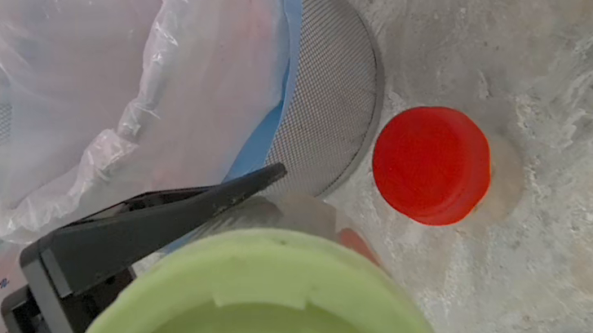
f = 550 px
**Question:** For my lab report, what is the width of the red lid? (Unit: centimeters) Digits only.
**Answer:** 7.2

